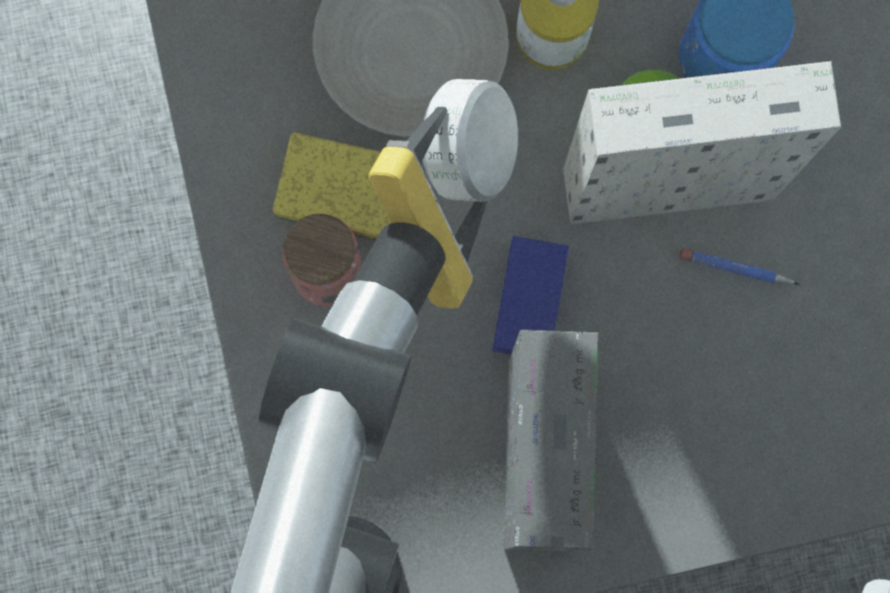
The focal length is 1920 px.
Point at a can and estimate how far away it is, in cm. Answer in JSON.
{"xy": [472, 141], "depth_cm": 133.1}
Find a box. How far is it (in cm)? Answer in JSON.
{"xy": [552, 442], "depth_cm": 146.3}
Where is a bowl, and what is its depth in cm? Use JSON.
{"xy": [404, 55], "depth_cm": 173.0}
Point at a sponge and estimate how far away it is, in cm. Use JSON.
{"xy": [330, 184], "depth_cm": 169.1}
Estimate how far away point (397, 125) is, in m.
1.70
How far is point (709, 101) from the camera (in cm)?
143.1
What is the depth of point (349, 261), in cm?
157.5
